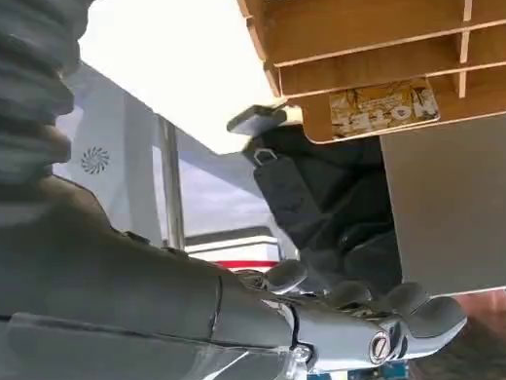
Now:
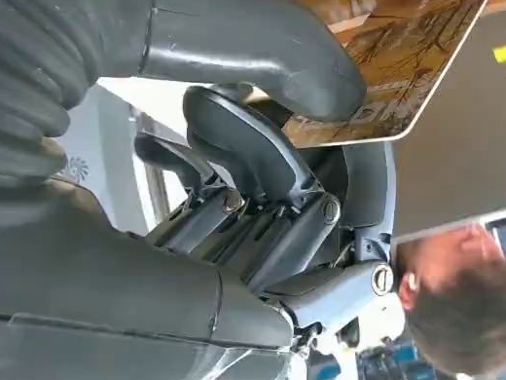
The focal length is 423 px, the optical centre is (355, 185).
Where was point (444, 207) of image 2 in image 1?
[470, 271]
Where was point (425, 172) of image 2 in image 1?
[455, 234]
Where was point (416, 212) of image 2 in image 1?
[443, 274]
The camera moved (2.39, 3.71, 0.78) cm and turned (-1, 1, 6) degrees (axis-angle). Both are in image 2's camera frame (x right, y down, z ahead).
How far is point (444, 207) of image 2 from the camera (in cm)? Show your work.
Match in image 1: (470, 271)
Lens distortion: small
Corrected for the turn = (470, 271) rotated by (1, -1, -6) degrees = (470, 251)
Disparity in y = 251 - 207 = 44 px
Pixels from centre = 251 - 185 = 66 px
Depth = (focal length * move down - pixels from centre * move ahead) / disparity = (423 * 3.71 - 66 * 0.78) / 44 = (1569.33 - 51.48) / 44 = 1517.85 / 44 = 34.5 cm
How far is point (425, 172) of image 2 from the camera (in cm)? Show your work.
Match in image 1: (455, 234)
Lens distortion: small
Corrected for the turn = (455, 234) rotated by (1, -1, -6) degrees = (451, 216)
Disparity in y = 216 - 172 = 44 px
Pixels from centre = 216 - 185 = 31 px
Depth = (focal length * move down - pixels from centre * move ahead) / disparity = (423 * 3.71 - 31 * 0.78) / 44 = (1569.33 - 24.18) / 44 = 1545.15 / 44 = 35.1 cm
